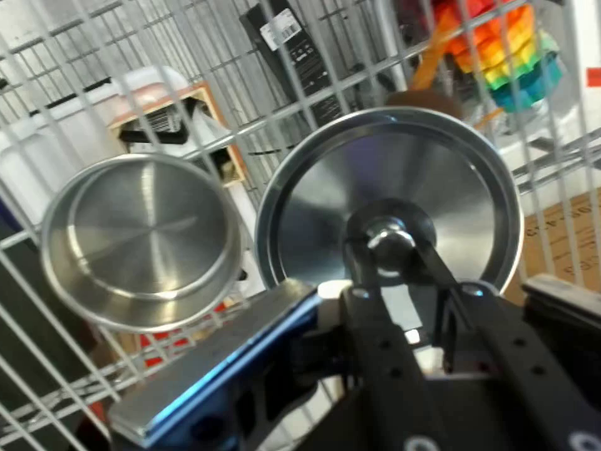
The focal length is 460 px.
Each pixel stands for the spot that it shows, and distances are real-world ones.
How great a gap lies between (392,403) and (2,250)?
0.26 meters

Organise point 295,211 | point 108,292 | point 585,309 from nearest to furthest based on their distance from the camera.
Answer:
point 585,309
point 295,211
point 108,292

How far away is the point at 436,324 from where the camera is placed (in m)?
0.13

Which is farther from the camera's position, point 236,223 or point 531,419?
point 236,223

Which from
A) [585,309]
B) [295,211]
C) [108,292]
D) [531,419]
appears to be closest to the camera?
[531,419]

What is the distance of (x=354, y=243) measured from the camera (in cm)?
16.5

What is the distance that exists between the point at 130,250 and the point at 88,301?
3.3 cm

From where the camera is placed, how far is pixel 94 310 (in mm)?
236

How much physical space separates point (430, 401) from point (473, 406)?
0.01 m

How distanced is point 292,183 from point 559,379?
11.2 cm

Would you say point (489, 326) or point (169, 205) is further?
point (169, 205)

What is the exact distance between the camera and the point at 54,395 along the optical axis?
1.102 ft

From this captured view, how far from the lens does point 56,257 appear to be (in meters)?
0.23

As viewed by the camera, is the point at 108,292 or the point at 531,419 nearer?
the point at 531,419

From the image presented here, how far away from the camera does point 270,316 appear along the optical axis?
0.12 metres

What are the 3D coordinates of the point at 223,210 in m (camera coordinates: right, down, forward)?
(-0.036, -0.007, 0.219)

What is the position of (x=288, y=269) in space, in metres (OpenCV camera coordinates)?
(-0.005, 0.018, 0.186)

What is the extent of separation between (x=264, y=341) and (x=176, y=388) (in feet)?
0.07

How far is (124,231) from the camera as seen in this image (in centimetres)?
23.4

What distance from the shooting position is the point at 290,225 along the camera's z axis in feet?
0.59

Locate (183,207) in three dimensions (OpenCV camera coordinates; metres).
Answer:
(-0.056, -0.009, 0.223)

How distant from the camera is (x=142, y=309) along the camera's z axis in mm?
241
